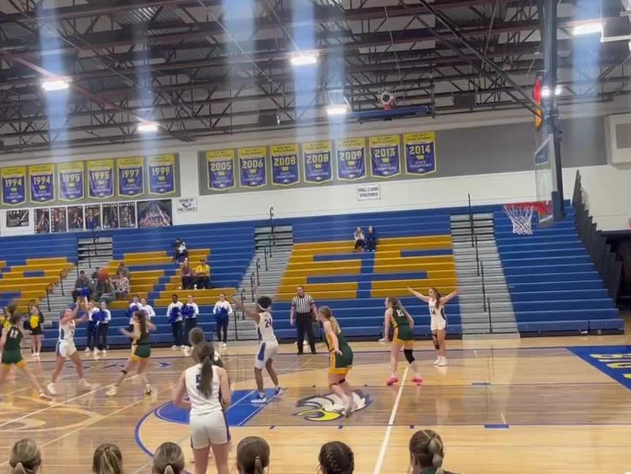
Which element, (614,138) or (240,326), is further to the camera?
(614,138)

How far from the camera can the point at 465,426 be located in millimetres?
8360

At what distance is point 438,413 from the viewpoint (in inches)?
360

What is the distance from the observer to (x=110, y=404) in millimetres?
10629

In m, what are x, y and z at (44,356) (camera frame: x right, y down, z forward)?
(-7.66, 3.37, 18.55)

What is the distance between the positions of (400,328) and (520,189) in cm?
1554

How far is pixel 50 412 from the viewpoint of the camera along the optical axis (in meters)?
10.1

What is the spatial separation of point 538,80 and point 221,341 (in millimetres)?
10788

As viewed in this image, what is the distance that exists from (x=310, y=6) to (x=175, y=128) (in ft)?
40.8

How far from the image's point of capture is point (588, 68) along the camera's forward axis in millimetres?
23253

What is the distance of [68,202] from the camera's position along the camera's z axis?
2808cm

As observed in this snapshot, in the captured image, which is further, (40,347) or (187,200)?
(187,200)

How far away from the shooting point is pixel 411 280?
21.4 metres

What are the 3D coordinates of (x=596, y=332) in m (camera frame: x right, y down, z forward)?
(7.39, 2.51, 18.39)

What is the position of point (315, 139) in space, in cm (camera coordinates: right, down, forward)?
(0, -385, 2673)

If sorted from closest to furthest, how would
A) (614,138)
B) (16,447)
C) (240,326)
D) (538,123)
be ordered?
(16,447) < (538,123) < (240,326) < (614,138)

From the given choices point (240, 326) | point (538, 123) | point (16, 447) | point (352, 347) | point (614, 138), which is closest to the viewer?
point (16, 447)

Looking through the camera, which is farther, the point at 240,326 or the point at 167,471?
the point at 240,326

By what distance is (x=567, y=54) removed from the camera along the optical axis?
21961mm

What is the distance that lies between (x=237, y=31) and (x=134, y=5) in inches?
129

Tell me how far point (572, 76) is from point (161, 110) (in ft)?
48.9

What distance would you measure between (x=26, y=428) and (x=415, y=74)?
18082 mm

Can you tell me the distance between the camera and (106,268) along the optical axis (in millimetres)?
24171
